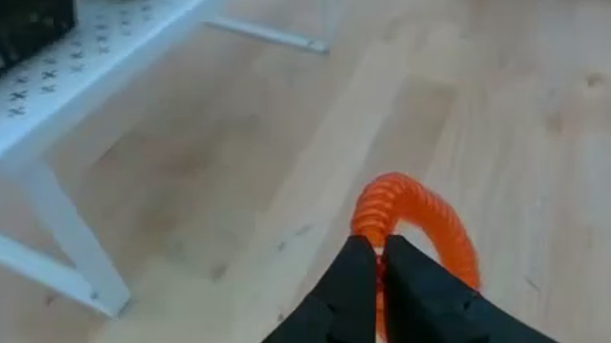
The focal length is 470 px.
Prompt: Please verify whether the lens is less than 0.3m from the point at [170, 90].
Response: No.

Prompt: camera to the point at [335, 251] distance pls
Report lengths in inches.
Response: About 11.8in.

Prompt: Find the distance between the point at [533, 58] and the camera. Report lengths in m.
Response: That's 0.440m.

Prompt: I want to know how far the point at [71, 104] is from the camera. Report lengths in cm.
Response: Roughly 19.8cm.

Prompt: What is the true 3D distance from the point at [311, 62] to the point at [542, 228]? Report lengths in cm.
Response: Around 25.2cm, point to point.

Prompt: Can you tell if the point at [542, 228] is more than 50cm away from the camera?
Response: No.

